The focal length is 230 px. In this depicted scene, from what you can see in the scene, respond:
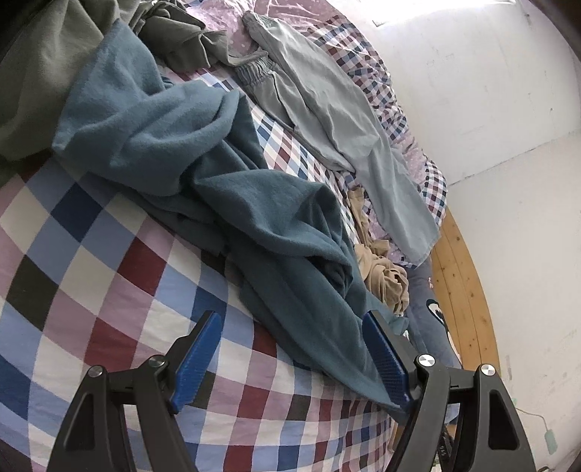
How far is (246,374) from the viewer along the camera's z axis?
131 mm

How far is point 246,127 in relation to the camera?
0.631 feet

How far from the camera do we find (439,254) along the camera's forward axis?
113.1cm

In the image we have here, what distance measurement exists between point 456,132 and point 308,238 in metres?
1.527

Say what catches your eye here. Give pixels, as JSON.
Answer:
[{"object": "checkered bedspread", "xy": [86, 262]}, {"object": "grey-green garment", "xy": [41, 66]}, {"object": "dark teal fleece garment", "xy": [203, 157]}]

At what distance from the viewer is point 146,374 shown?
5.8 cm

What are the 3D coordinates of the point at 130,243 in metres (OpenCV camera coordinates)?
(-0.087, 0.003, 0.105)

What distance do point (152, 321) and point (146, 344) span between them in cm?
1.3

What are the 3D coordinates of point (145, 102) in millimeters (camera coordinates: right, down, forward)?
(-66, -63, 78)

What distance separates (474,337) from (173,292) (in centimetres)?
121.8

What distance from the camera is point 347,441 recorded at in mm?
207

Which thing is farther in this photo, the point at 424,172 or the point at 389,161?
the point at 424,172

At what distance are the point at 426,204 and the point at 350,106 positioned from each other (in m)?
0.473

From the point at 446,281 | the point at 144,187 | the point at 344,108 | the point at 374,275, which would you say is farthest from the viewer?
the point at 446,281

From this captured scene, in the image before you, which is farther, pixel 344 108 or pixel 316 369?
pixel 344 108

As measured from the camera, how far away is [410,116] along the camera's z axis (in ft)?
3.546

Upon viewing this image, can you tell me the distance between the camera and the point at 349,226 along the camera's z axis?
1.797 feet

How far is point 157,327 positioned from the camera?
0.101 m
